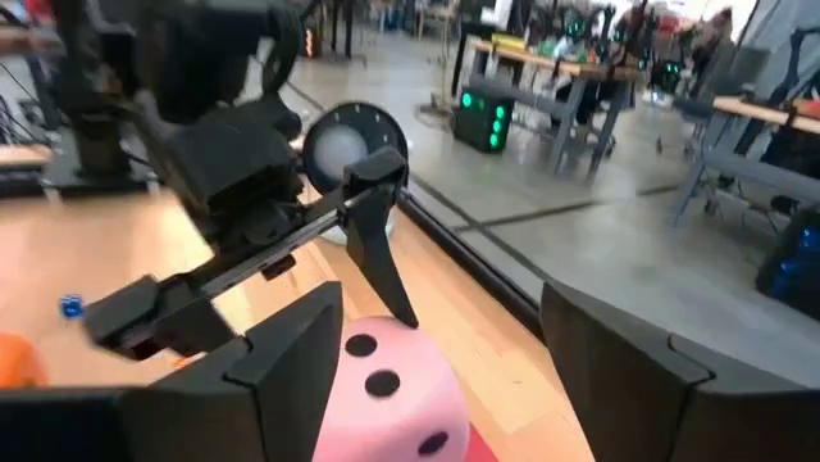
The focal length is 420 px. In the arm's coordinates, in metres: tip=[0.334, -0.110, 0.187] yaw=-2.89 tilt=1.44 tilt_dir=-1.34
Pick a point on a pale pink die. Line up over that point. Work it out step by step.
Pale pink die: pixel (388, 424)
Spot straight below the gripper: below the picture
Offset right in the picture ≈ -0.007 m
Offset up in the picture ≈ 0.033 m
Picture right, in the arm's axes = (cos(yaw), sin(yaw)) = (cos(-2.89), sin(-2.89)) = (-0.969, -0.249)
Picture up, in the arm's axes = (-sin(yaw), cos(yaw)) = (0.249, -0.969)
Move = offset right * picture right + offset up * picture up = -0.007 * (-0.969, -0.249) + 0.033 * (0.249, -0.969) = (0.015, -0.030) m
New position = tip + move = (0.334, -0.110) + (0.015, -0.030) = (0.349, -0.140) m
Distance to move = sqrt(0.015^2 + (-0.030)^2) = 0.034 m
Lined up before moving (within 0.02 m)? 0.034 >= 0.02, so no
